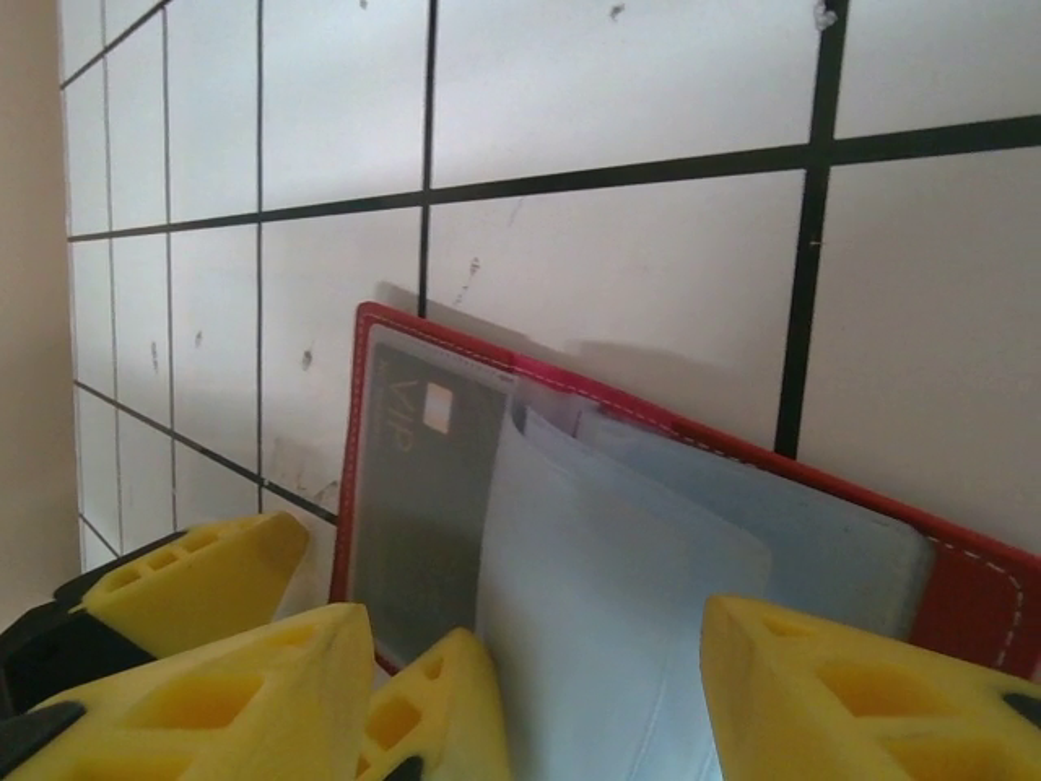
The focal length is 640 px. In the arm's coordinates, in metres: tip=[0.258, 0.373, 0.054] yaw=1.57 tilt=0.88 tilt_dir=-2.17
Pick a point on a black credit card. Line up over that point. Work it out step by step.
Black credit card: pixel (431, 415)
Going straight down, the gripper lands at: (636, 593)
Error right in the picture ~ -0.064 m
Error up in the picture ~ 0.029 m
Picture right, in the arm's axes = (cos(yaw), sin(yaw)) = (cos(1.57), sin(1.57)) = (0.001, 1.000)
Picture up, in the arm's axes = (-sin(yaw), cos(yaw)) = (-1.000, 0.001)
Move = error right * picture right + error up * picture up = -0.064 * (0.001, 1.000) + 0.029 * (-1.000, 0.001) = (-0.029, -0.064) m
New position = tip + move = (0.258, 0.373) + (-0.029, -0.064) = (0.229, 0.309) m
Length of the move = sqrt((-0.029)**2 + (-0.064)**2) = 0.070 m
Lined up before moving (within 0.02 m)? 0.070 >= 0.02, so no
